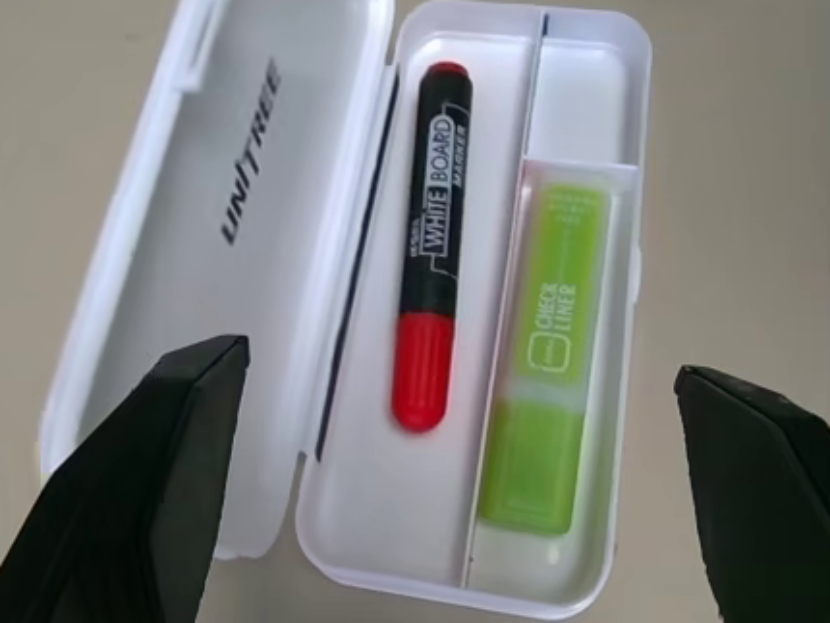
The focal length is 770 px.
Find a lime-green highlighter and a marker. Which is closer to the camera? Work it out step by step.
Lime-green highlighter: pixel (537, 417), depth ≈ 21.4 cm
Marker: pixel (442, 116), depth ≈ 25.0 cm
Comparison: 21.4 < 25.0
Closer to the camera: lime-green highlighter
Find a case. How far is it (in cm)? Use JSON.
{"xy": [253, 224], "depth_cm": 20.3}
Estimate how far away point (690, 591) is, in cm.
20.7
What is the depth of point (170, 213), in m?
0.168
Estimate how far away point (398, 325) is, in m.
0.231
